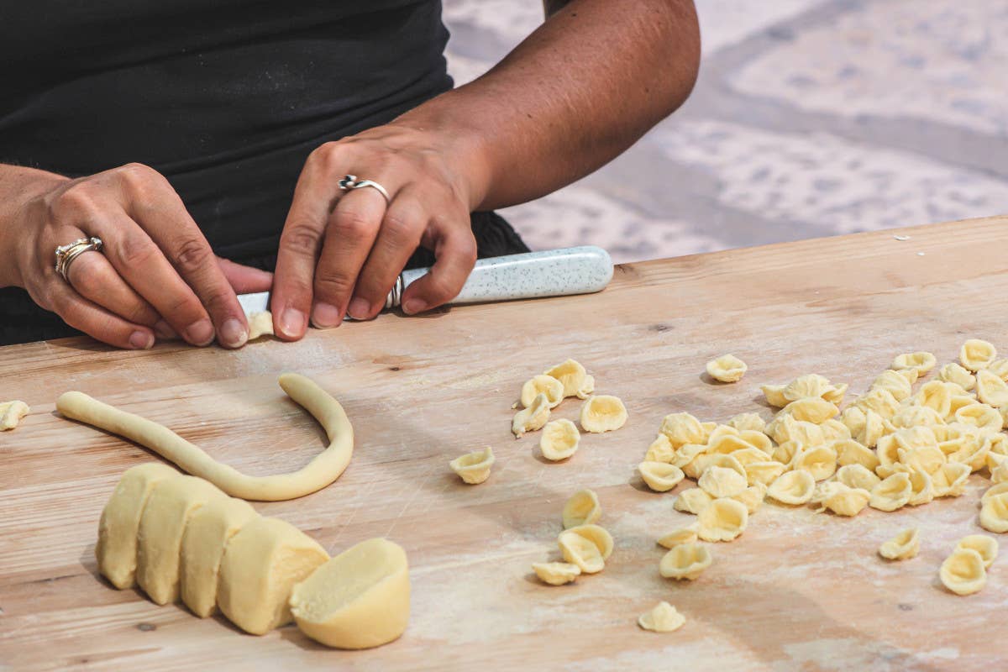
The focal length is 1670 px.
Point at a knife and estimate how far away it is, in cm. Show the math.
Pixel: (504, 278)
Edge pixels: (244, 306), (610, 266)
Size in pixels = √((610 − 244)² + (306 − 266)²) = 368 px
Actual size ≈ 20.6 cm
Depth = focal length × actual size ÷ size in pixels = 1670 × 20.6 ÷ 368 = 93.5 cm
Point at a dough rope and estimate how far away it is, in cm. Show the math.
Pixel: (226, 471)
Edge pixels: (56, 409), (349, 455)
Size in pixels = √((349 − 56)² + (455 − 409)²) = 297 px
Actual size ≈ 14.0 cm
Depth = focal length × actual size ÷ size in pixels = 1670 × 14.0 ÷ 297 = 78.7 cm
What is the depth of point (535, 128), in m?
1.04
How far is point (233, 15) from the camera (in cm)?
99.2
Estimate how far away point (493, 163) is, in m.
1.01
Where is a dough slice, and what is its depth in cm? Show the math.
Pixel: (167, 533)
Edge pixels: (147, 595), (186, 475)
Size in pixels = √((186 − 147)² + (595 − 475)²) = 126 px
Actual size ≈ 5.3 cm
Depth = focal length × actual size ÷ size in pixels = 1670 × 5.3 ÷ 126 = 70.2 cm
